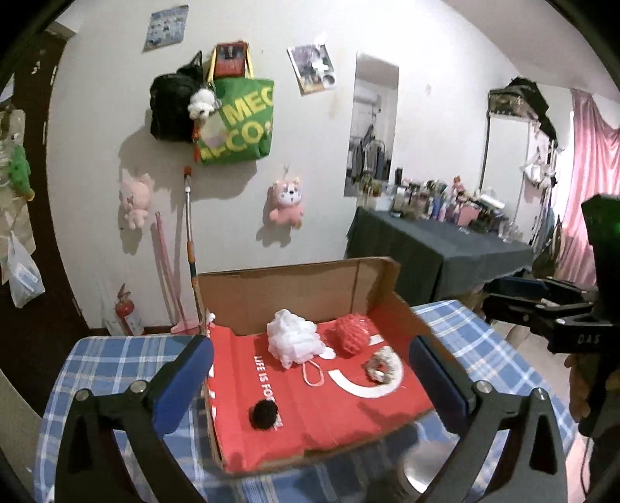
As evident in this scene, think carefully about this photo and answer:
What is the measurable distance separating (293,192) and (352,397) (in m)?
0.966

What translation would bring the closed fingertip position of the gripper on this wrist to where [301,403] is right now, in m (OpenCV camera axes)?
(-0.014, 0.161, 0.176)

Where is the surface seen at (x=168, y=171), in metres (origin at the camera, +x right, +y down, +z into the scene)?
(-0.672, -0.457, 0.912)

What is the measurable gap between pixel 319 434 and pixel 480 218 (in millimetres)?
1639

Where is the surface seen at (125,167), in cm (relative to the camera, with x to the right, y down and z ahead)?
(-89.7, -48.7, 81.1)

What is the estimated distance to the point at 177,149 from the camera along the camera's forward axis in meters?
0.880

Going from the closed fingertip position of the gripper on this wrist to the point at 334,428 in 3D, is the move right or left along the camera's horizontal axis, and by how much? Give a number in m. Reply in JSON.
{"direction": "right", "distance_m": 0.032}

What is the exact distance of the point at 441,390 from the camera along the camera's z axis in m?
0.073

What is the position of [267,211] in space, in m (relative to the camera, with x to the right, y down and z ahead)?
(-0.221, -0.292, 1.181)

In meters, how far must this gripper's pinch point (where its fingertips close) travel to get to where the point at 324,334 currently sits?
0.330

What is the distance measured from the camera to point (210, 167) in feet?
3.212

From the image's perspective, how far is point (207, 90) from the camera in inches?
25.47

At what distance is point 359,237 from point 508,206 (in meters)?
1.304

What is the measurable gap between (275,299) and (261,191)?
0.857 m

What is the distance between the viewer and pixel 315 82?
922mm

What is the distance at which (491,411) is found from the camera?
0.048 metres

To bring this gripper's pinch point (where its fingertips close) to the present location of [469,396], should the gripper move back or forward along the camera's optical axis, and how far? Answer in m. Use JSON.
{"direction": "back", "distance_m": 0.072}

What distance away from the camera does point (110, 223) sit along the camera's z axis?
894 millimetres

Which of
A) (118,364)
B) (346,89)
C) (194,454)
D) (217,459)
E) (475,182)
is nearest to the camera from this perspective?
(217,459)

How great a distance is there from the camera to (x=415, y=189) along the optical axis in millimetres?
1106

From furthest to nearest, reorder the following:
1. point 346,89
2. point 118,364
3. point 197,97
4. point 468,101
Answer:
point 468,101
point 346,89
point 197,97
point 118,364

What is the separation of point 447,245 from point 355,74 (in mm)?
1005

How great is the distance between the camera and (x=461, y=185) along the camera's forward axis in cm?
142.8

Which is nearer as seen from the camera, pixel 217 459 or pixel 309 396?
pixel 217 459

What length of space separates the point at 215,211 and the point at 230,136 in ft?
1.360

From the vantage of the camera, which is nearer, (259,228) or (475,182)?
(259,228)

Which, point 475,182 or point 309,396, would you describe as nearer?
point 309,396
